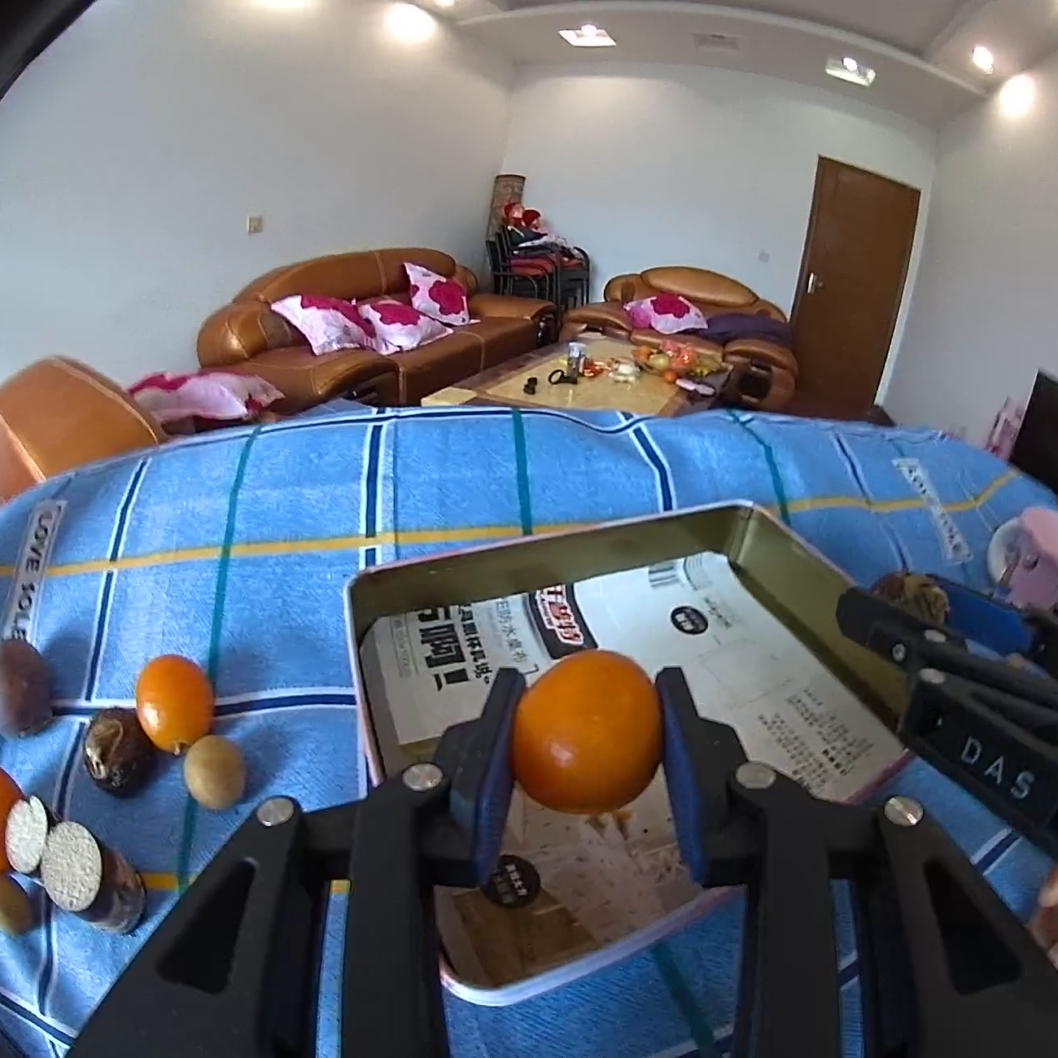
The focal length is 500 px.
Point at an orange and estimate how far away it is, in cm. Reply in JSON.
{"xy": [587, 732], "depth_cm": 9.4}
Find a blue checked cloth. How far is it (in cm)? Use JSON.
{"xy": [294, 504], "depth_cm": 21.8}
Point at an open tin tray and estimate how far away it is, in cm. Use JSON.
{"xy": [522, 563], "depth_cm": 21.0}
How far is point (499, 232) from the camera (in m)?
3.193
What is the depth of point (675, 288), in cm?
322.8
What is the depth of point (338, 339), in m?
1.704
